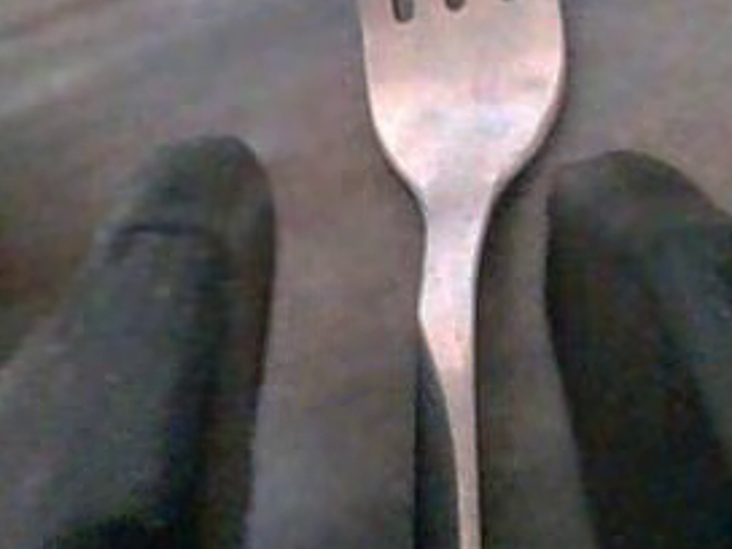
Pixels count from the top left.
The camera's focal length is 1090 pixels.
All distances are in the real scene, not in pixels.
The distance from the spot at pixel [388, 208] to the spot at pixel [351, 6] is 0.031 m.
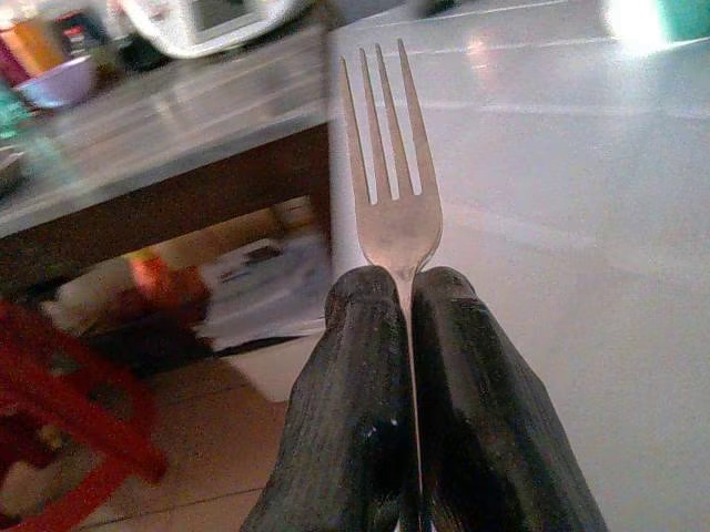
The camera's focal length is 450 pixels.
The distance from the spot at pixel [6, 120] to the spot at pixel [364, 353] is 0.968 m.
